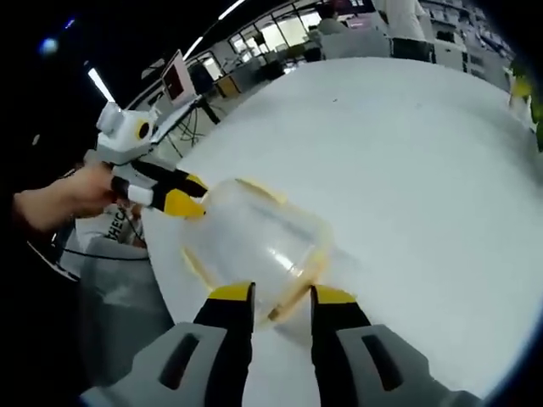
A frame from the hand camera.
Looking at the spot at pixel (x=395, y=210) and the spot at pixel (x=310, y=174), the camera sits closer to the spot at pixel (x=395, y=210).
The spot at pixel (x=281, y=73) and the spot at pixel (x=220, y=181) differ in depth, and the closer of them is the spot at pixel (x=220, y=181).
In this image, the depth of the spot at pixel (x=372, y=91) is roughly 35.6 centimeters.
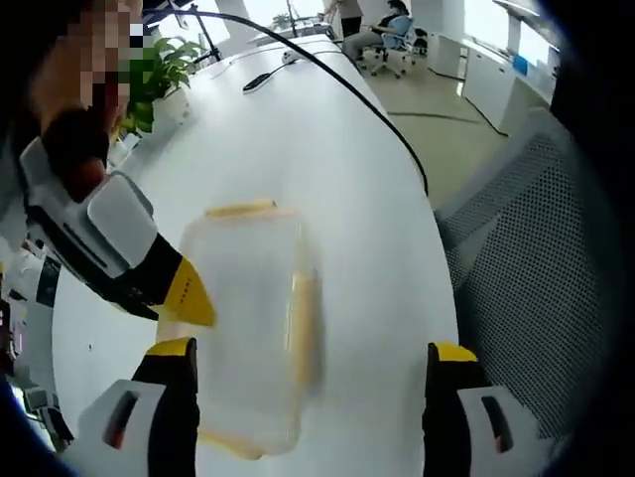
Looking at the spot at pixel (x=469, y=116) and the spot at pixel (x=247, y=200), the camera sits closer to the spot at pixel (x=247, y=200).
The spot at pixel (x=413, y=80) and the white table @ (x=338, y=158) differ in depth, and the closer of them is the white table @ (x=338, y=158).
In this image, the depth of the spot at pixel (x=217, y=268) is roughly 21.8 centimeters.
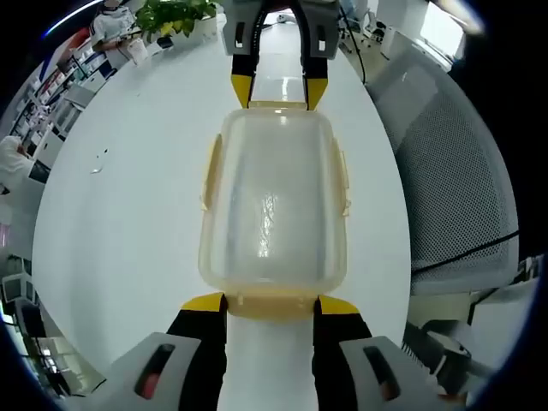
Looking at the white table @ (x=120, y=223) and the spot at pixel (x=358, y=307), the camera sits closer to the spot at pixel (x=358, y=307).
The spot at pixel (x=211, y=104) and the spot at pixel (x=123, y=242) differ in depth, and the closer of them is the spot at pixel (x=123, y=242).
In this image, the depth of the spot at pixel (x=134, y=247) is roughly 20.5 centimeters.
